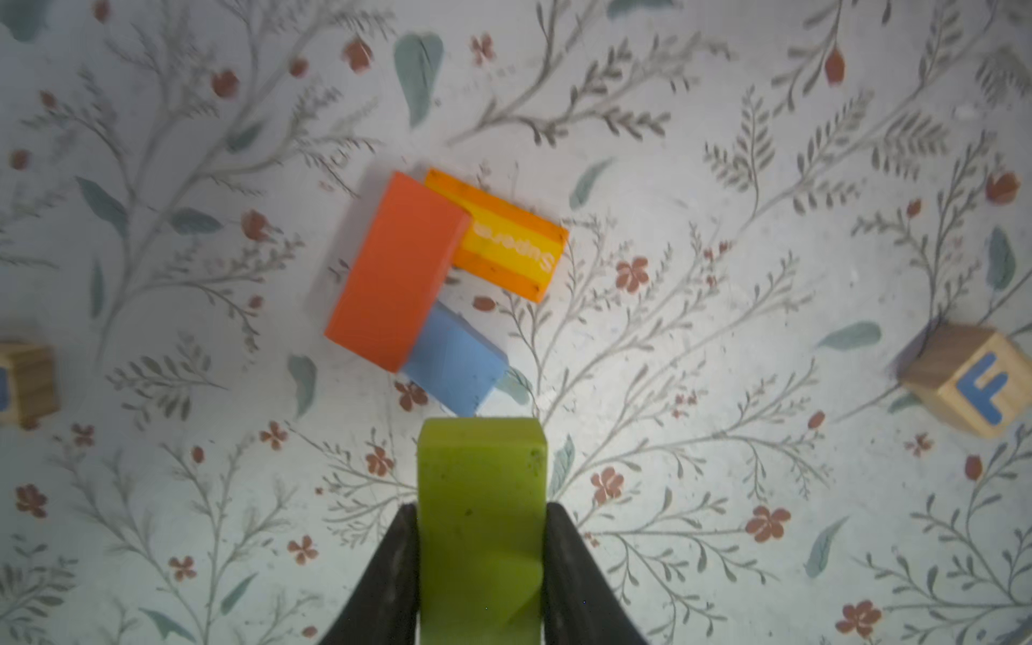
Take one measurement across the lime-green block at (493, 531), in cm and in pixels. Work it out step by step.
True size ~ 2.8 cm
Edge pixels: (419, 531), (543, 531)
Size in the image = 543 - 419 = 124 px
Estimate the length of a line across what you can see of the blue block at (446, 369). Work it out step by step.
True size ~ 3.0 cm
Edge pixels: (429, 394), (475, 330)
Size in the image = sqrt((475 - 429)**2 + (394 - 330)**2) = 79 px
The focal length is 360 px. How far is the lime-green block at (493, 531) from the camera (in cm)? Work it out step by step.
Distance from the camera = focal length * true size / size in the image = 360 * 2.8 / 124 = 8.1 cm
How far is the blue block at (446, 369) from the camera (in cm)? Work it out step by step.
Distance from the camera = focal length * true size / size in the image = 360 * 3.0 / 79 = 13.7 cm
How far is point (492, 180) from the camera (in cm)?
14.8
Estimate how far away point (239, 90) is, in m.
0.15
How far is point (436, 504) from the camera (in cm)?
8.0
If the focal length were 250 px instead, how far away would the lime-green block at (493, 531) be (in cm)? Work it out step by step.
Distance from the camera = focal length * true size / size in the image = 250 * 2.8 / 124 = 5.6 cm
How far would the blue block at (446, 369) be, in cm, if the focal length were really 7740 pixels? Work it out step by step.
Distance from the camera = focal length * true size / size in the image = 7740 * 3.0 / 79 = 293.9 cm
